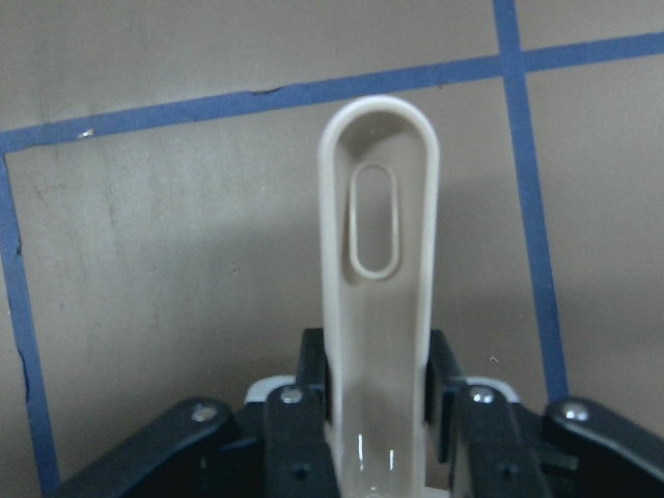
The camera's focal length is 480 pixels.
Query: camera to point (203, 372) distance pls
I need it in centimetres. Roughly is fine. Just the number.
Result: 22
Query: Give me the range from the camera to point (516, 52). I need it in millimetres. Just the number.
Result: 217
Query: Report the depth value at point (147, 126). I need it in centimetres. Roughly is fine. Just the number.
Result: 22
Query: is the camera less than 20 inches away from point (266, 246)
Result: Yes
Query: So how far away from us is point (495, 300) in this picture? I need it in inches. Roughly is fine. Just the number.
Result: 9
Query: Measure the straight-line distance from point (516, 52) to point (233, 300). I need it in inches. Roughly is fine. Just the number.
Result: 7
